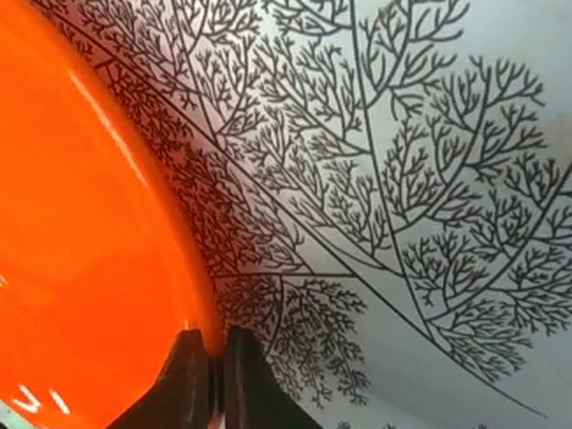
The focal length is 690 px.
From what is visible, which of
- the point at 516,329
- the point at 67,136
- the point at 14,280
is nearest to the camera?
the point at 516,329

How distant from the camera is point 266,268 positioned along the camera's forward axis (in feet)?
0.458

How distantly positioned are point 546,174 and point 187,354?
65 millimetres

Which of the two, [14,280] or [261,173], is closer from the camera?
[261,173]

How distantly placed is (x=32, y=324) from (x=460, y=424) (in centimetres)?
12.9

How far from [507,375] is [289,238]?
0.148 ft

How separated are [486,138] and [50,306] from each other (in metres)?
0.138

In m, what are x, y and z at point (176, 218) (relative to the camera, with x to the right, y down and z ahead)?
(-0.020, 0.001, 0.122)

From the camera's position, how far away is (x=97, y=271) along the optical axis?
16.9 cm

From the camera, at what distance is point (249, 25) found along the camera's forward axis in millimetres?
112

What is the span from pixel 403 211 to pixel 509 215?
1.7 centimetres

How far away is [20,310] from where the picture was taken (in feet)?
0.662

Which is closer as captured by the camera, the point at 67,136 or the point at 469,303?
the point at 469,303

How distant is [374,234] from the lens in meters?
0.120

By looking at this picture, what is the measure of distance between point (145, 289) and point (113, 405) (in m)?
0.049

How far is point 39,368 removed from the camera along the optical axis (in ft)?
0.668

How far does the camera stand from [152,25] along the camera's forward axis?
0.405 feet

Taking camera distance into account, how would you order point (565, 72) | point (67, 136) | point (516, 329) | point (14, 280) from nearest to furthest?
point (565, 72)
point (516, 329)
point (67, 136)
point (14, 280)

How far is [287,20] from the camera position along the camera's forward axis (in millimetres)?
108

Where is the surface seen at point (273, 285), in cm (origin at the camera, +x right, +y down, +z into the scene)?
(-0.3, 1.5, 14.1)

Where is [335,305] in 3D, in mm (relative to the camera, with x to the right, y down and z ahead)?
(9, 18, 134)

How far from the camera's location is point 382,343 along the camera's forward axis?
5.22 inches

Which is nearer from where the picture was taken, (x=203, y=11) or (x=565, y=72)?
(x=565, y=72)
